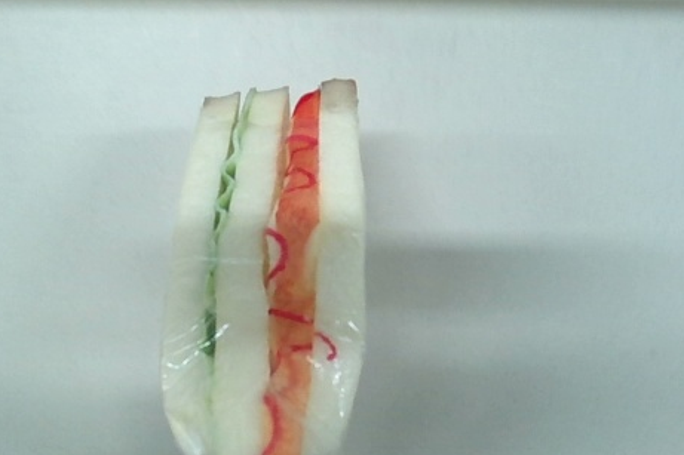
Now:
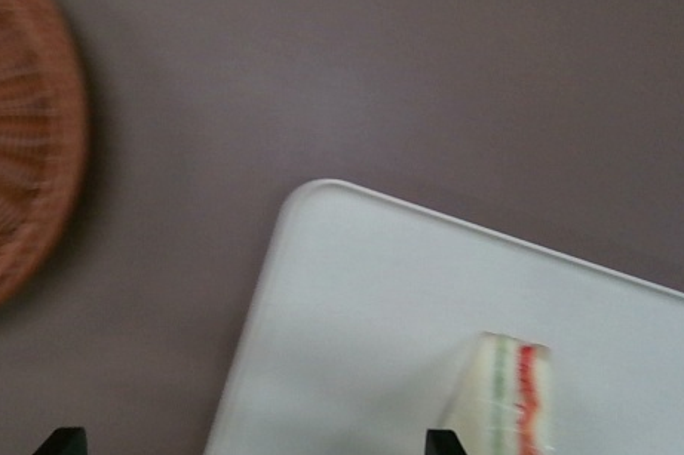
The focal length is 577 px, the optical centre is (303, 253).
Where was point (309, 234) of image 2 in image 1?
out of view
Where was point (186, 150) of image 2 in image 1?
out of view
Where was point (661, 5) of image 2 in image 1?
out of view
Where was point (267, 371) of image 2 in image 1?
out of view
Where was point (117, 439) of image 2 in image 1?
out of view
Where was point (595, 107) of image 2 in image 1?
out of view
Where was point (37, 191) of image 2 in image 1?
out of view
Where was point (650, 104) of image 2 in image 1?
out of view
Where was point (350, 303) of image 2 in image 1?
[65, 192]
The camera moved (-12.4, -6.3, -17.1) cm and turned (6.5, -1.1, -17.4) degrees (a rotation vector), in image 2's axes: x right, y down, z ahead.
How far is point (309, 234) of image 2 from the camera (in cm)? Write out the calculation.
Same point in image 1: out of view, so can't triangulate
Estimated depth ≈ 41.9 cm
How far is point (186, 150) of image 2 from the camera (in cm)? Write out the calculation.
Same point in image 1: out of view, so can't triangulate
Estimated depth ≈ 42.2 cm
